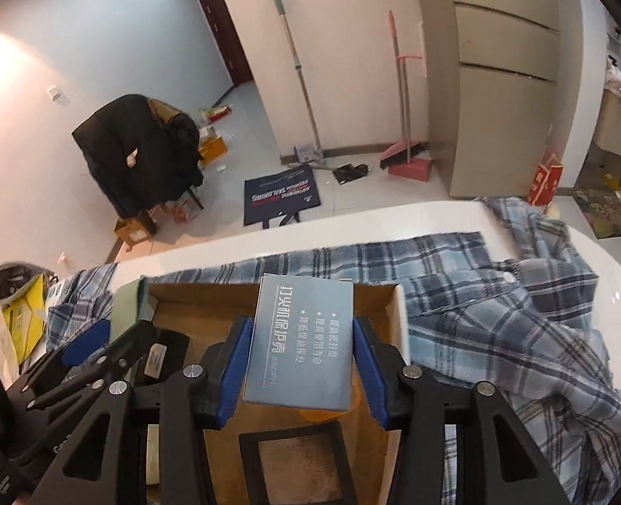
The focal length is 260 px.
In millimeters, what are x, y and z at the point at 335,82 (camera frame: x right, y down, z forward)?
(139, -894, 1168)

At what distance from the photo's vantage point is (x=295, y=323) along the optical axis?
4.56 inches

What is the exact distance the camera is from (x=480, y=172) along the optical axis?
101.2 centimetres

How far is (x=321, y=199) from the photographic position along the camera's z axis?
1.375m

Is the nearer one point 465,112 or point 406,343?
point 406,343

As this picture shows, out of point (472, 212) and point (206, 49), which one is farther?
point (206, 49)

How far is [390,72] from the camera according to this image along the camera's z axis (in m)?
1.076

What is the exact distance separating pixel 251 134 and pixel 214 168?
493mm

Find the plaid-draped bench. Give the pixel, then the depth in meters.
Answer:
[258,243], 0.274 meters

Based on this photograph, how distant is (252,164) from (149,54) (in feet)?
5.876

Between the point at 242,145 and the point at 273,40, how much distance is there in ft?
3.591

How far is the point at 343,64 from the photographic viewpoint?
1078mm

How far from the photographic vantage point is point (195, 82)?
2.503m

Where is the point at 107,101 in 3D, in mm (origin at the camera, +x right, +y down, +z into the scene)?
(-1586, -1206, 1335)

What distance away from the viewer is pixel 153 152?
1035mm

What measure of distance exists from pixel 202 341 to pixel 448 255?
8.98 inches

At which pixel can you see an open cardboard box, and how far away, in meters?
(398,311), 0.152 meters

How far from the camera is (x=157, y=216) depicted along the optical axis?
1667mm

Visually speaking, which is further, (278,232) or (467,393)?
(278,232)
